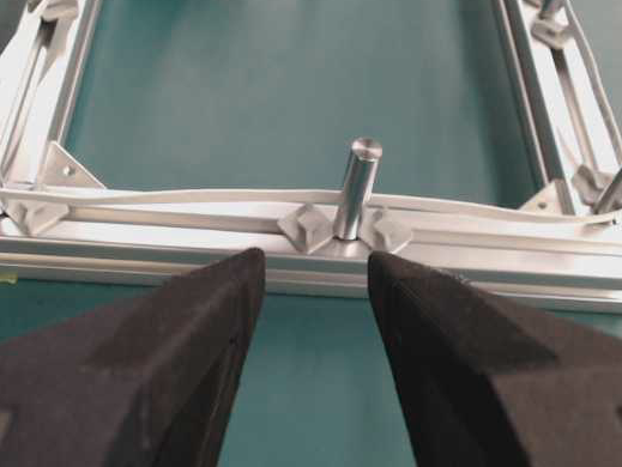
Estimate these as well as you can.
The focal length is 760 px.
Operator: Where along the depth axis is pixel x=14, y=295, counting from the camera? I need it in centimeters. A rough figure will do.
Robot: roughly 32 cm
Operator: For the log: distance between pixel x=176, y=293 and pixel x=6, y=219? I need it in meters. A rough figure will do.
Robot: roughly 0.23 m
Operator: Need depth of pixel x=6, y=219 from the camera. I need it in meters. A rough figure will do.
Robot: roughly 0.31 m
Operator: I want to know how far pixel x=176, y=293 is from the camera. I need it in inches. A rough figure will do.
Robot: roughly 4 in
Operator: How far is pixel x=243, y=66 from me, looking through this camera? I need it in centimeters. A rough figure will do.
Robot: roughly 42 cm
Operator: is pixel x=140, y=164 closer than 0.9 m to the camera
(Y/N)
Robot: Y
